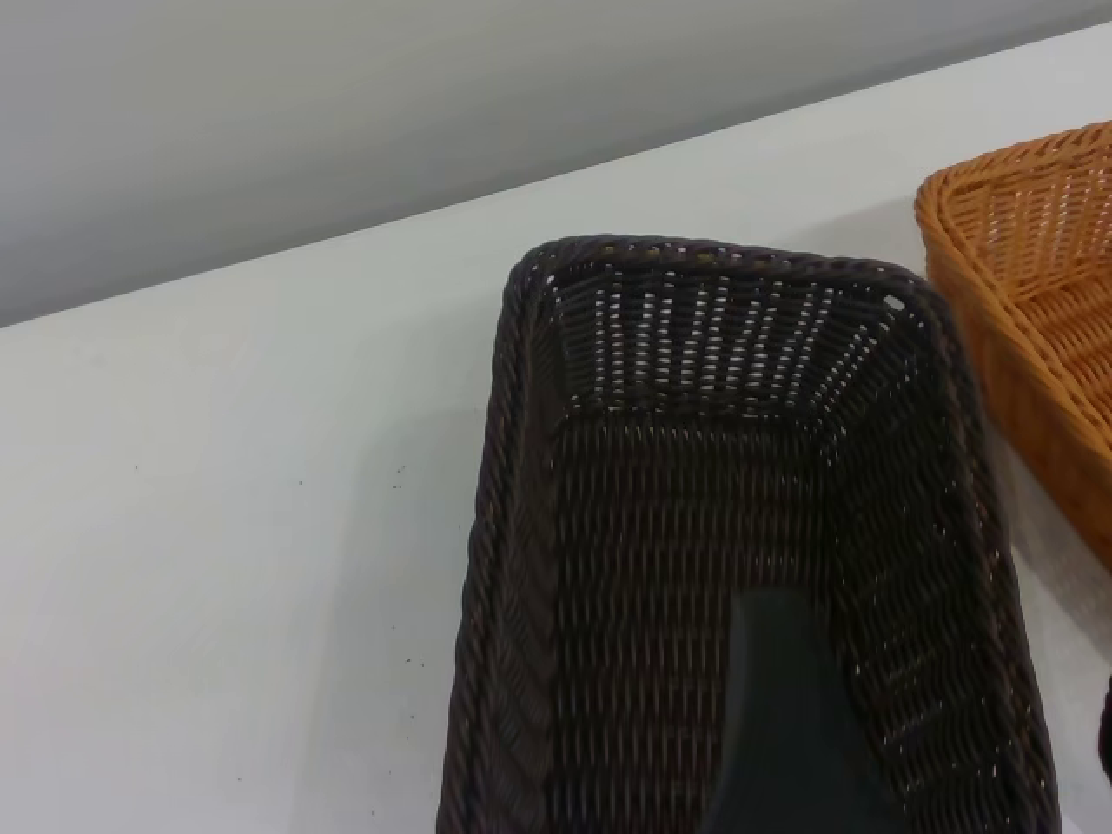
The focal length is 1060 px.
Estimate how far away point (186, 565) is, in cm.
48.9
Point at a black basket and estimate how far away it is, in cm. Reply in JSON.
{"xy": [661, 522], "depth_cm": 50.6}
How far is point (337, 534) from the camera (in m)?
0.502
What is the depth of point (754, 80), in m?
0.727
